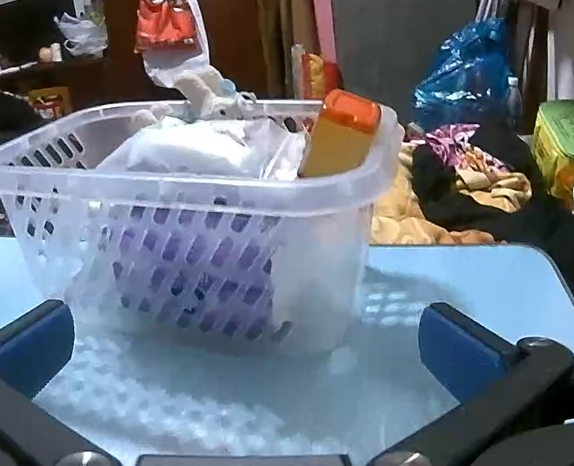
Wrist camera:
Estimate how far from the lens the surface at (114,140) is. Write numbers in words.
forty-eight centimetres

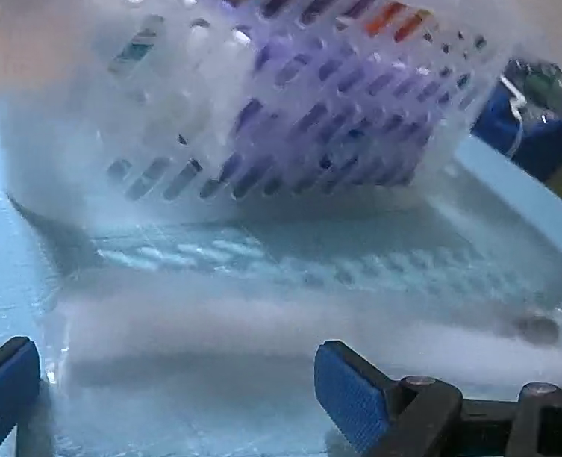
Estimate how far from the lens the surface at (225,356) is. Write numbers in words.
eighteen centimetres

